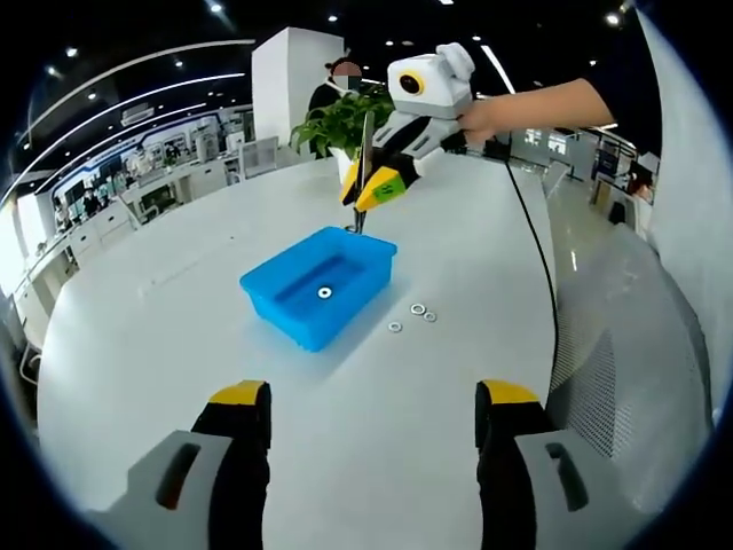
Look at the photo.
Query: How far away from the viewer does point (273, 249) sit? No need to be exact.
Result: ~41 cm
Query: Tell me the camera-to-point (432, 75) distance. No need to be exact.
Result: ~15 cm
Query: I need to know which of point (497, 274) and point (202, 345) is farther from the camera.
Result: Point (497, 274)
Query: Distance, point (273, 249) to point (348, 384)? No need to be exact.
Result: ~30 cm
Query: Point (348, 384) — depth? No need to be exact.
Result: ~21 cm
